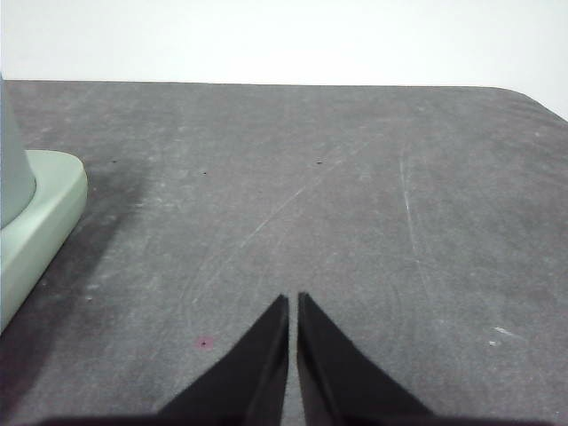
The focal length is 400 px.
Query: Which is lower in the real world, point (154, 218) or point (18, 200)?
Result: It's point (154, 218).
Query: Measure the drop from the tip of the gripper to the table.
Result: The drop is 11.4 centimetres.
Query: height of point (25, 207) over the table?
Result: Its height is 5.5 centimetres.
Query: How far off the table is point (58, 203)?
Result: Its height is 5.2 centimetres.
